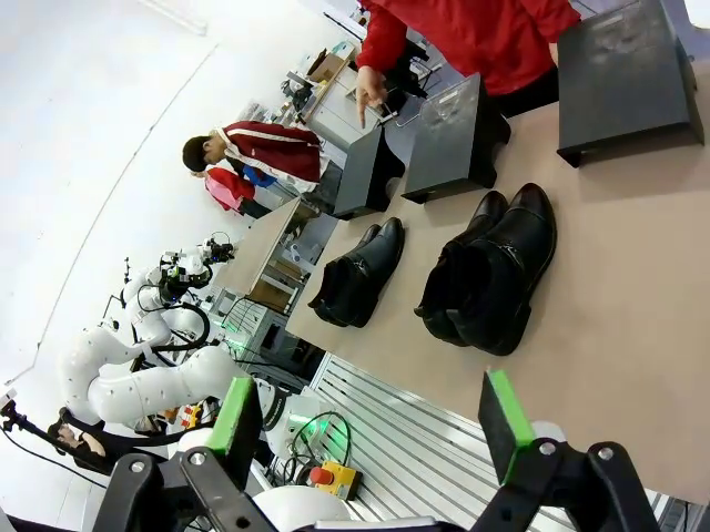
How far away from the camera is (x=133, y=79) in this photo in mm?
3980

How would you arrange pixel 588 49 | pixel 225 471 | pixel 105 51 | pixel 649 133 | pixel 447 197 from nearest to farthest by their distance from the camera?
pixel 225 471, pixel 649 133, pixel 588 49, pixel 447 197, pixel 105 51

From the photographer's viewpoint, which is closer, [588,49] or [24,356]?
[588,49]

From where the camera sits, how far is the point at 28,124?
3.399 meters

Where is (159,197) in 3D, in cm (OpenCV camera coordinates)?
(-231.8, -89.6, 430.3)

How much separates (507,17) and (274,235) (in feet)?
5.412

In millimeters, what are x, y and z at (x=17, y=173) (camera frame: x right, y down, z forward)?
(-3959, -1174, 3387)

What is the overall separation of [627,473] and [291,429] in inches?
40.57

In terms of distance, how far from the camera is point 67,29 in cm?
344.3

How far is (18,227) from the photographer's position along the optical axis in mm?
3432

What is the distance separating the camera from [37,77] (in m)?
3.372

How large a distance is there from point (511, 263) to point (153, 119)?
16.072 ft

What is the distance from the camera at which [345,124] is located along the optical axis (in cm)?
434.8

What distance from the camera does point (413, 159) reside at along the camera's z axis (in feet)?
2.849

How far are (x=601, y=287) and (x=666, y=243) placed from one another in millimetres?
97

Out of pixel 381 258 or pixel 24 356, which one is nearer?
pixel 381 258

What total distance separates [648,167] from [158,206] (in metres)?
4.776

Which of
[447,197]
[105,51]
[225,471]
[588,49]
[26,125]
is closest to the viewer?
[225,471]

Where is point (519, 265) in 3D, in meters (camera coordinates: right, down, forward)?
(0.207, -0.011, 0.480)

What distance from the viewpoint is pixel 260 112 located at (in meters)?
4.701

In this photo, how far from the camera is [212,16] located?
4.247 metres

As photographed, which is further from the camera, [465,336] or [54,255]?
[54,255]

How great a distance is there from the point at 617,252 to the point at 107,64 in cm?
540.5
